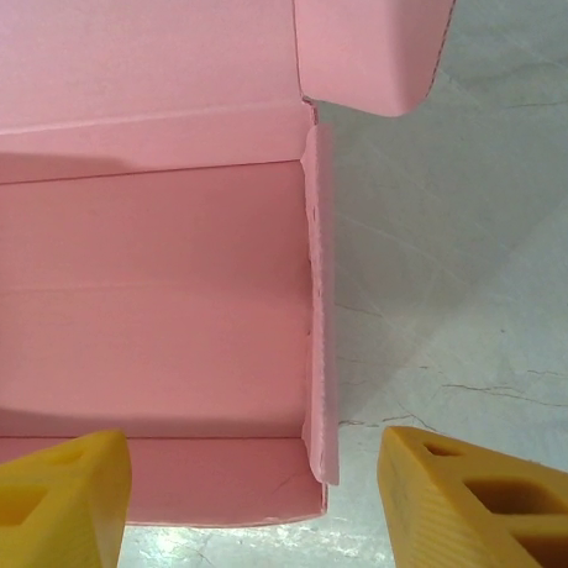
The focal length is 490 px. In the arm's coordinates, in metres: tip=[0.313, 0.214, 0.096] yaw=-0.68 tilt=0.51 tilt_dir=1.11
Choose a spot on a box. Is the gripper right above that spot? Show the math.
Box: at (129, 309)
Where the gripper would land: (280, 380)
Gap right in the picture ~ -0.056 m
Gap up in the picture ~ 0.025 m
Picture right, in the arm's axes = (cos(yaw), sin(yaw)) = (cos(-0.68), sin(-0.68)) = (0.778, -0.629)
Picture up, in the arm's axes = (-sin(yaw), cos(yaw)) = (0.629, 0.778)
Move = gap right * picture right + gap up * picture up = -0.056 * (0.778, -0.629) + 0.025 * (0.629, 0.778) = (-0.028, 0.055) m
New position = tip + move = (0.313, 0.214) + (-0.028, 0.055) = (0.285, 0.269) m
Length of the move = sqrt((-0.028)**2 + 0.055**2) = 0.062 m
Lined up (within 0.02 m)? 0.062 >= 0.02, so no
